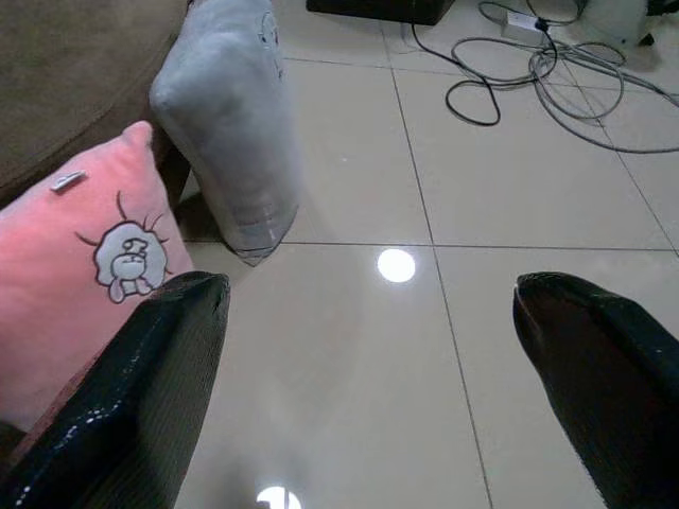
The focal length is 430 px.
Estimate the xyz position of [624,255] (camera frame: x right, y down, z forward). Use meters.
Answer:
(0.599, 0.008, 0.892)

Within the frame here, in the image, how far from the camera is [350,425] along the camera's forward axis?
2.077ft

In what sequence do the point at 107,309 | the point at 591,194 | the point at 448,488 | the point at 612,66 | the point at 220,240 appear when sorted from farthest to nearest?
the point at 612,66, the point at 591,194, the point at 220,240, the point at 448,488, the point at 107,309

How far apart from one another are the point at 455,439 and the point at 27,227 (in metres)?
0.60

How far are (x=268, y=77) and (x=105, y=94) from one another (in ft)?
0.62

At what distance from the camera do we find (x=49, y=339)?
13.68 inches

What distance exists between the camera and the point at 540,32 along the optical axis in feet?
4.17

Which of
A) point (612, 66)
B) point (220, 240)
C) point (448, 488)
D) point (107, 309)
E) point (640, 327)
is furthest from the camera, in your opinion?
point (612, 66)

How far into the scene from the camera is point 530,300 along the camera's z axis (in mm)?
98

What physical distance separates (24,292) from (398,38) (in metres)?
1.14

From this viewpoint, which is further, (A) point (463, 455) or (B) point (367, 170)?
(B) point (367, 170)

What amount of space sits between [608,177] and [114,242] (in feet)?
3.49

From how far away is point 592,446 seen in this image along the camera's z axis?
7.9 centimetres

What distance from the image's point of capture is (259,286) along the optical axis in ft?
2.40

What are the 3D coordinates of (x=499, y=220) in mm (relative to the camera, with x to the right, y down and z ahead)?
(336, -65, 890)

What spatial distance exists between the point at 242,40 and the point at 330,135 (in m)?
0.47

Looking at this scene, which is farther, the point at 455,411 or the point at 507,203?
the point at 507,203

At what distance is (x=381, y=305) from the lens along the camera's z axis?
0.75 m

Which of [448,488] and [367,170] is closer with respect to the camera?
[448,488]

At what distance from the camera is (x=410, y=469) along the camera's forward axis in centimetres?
61.4

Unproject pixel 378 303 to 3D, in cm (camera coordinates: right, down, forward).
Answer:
(7.2, 9.2, 75.0)

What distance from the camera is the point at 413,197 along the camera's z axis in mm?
887

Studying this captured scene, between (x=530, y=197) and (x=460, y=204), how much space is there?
171 mm
